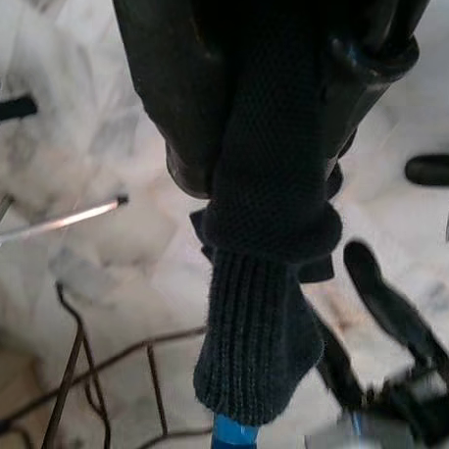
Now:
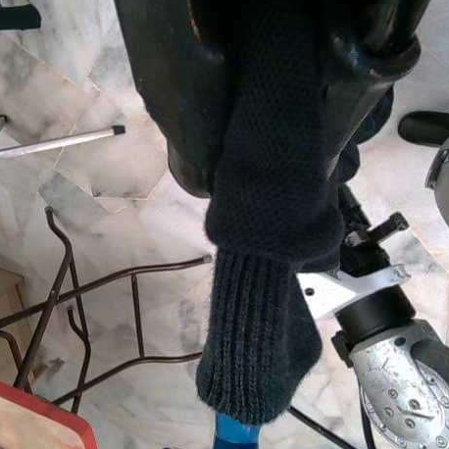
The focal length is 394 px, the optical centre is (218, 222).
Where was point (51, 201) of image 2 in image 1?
[60, 276]
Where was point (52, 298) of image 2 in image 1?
[66, 381]
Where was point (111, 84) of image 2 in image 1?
[110, 157]
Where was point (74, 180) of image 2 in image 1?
[82, 253]
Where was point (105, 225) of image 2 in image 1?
[116, 296]
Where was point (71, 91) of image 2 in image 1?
[72, 167]
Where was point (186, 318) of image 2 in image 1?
hidden
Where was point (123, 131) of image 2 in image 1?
[126, 201]
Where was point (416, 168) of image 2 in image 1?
[429, 211]
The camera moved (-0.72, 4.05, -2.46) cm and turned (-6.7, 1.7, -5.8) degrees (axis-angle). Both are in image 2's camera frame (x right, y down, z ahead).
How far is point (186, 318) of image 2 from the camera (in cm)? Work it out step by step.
In image 1: hidden, so can't triangulate
Estimated depth ≈ 131.2 cm
